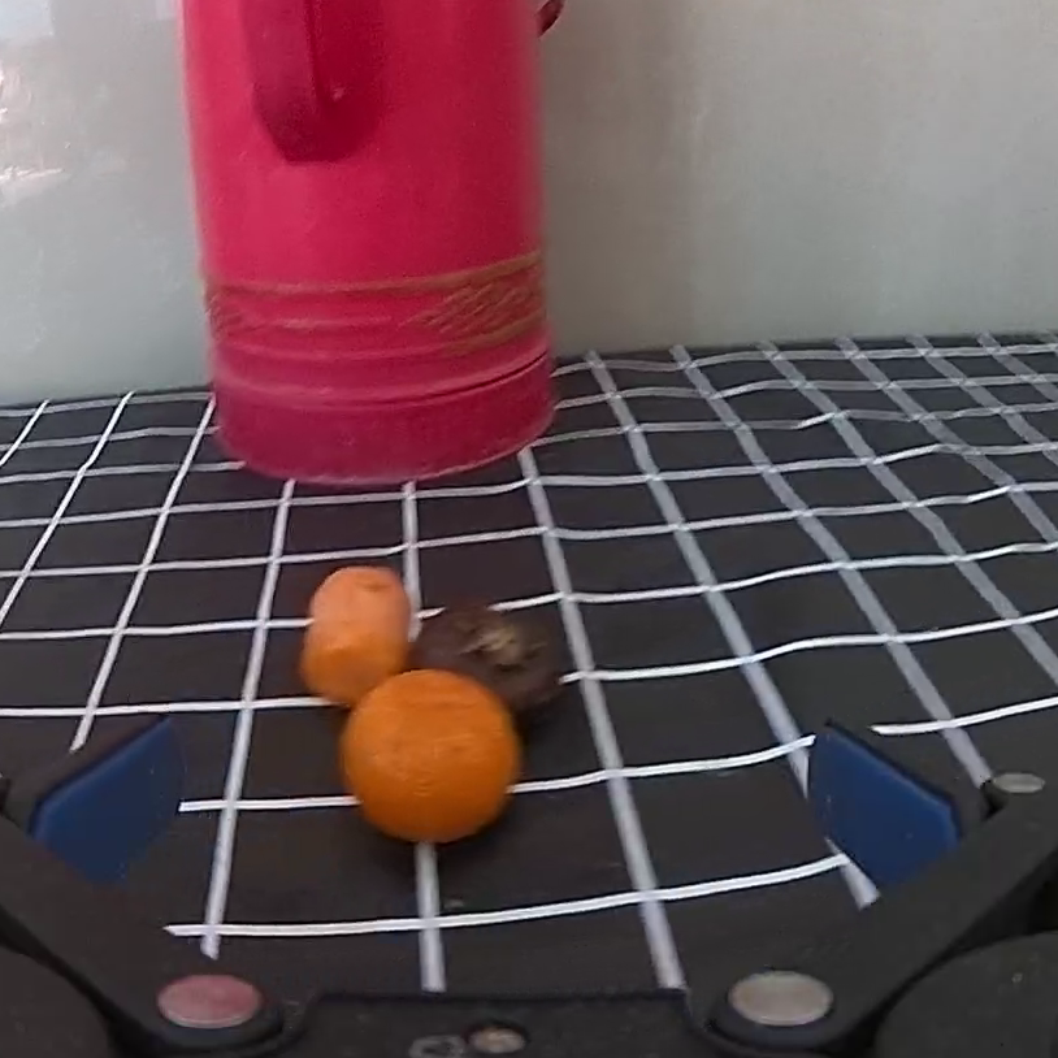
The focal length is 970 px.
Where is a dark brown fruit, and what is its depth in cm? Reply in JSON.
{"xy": [491, 650], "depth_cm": 23.0}
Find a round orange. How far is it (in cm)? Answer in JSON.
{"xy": [429, 754], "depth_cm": 19.0}
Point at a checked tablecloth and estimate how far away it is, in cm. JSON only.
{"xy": [979, 550], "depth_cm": 30.4}
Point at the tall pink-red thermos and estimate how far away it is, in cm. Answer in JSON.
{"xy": [374, 56], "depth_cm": 29.5}
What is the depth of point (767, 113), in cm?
46.1
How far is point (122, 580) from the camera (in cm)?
30.4
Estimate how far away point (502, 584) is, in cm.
29.8
